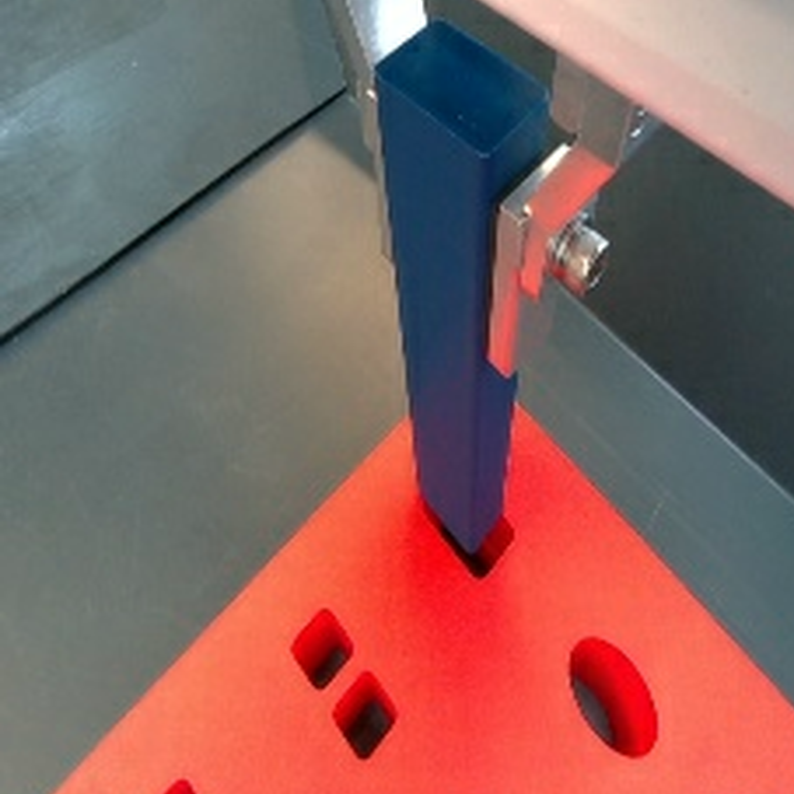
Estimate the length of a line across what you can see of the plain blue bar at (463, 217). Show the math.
Physical size ≈ 14.6 cm
Opposite edges: (463, 36), (463, 547)
Size in pixels = 547 - 36 = 511 px
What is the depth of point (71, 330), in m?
0.319
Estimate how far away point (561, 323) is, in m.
0.343
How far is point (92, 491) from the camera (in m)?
0.280
